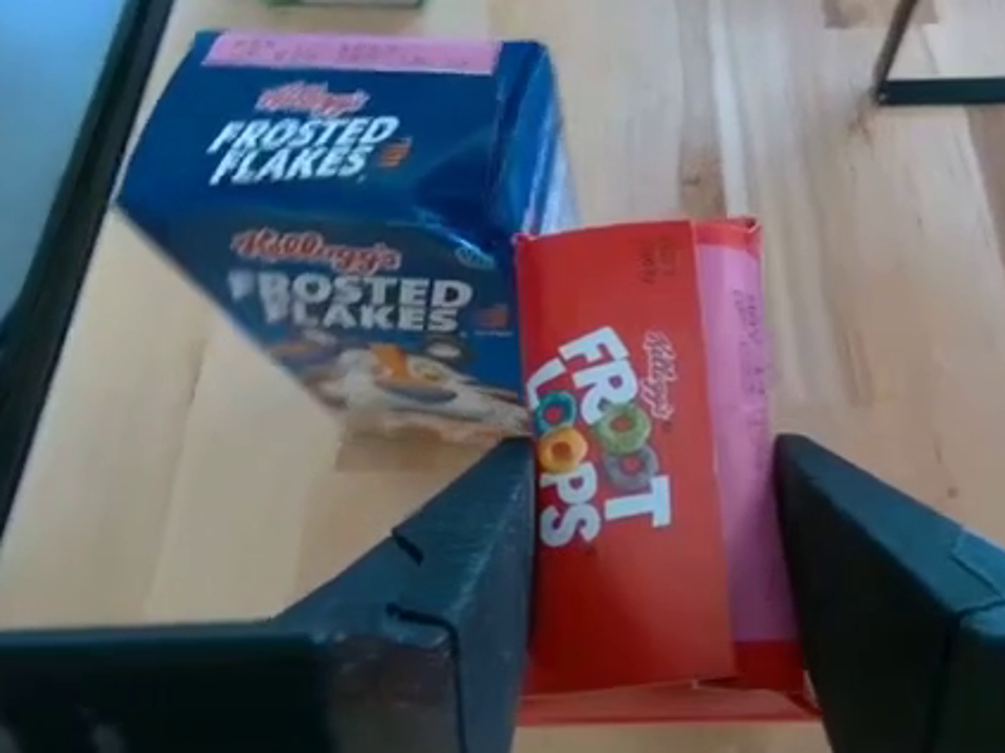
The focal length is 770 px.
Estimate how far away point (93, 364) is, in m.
0.236
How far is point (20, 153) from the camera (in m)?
0.271
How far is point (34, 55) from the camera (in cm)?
28.9
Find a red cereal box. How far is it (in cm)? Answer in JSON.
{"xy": [661, 602], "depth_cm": 8.9}
